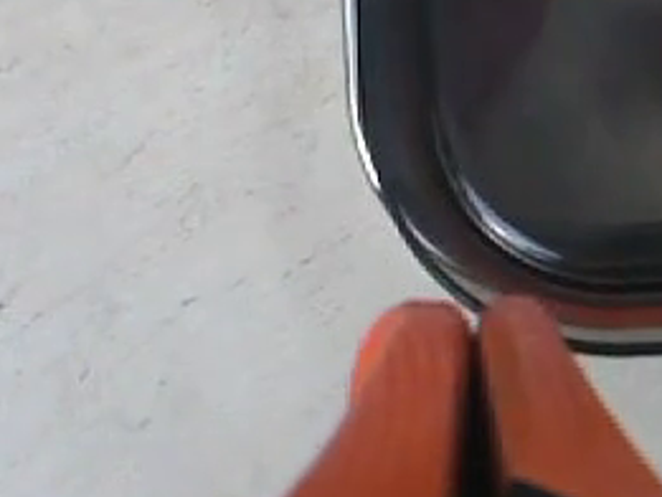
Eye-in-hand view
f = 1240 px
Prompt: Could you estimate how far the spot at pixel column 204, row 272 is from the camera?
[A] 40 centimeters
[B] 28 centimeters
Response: [B]

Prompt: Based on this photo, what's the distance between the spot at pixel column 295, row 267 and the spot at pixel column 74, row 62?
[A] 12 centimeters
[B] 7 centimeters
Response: [B]

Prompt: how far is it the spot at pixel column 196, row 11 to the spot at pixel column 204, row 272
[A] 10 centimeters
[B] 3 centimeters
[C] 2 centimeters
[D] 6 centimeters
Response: [D]

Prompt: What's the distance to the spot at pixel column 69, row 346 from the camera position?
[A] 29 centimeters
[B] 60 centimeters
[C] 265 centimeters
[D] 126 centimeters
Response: [A]

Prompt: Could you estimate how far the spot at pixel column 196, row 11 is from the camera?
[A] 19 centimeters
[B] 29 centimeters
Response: [B]

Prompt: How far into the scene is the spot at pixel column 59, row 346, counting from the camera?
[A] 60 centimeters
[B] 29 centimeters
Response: [B]

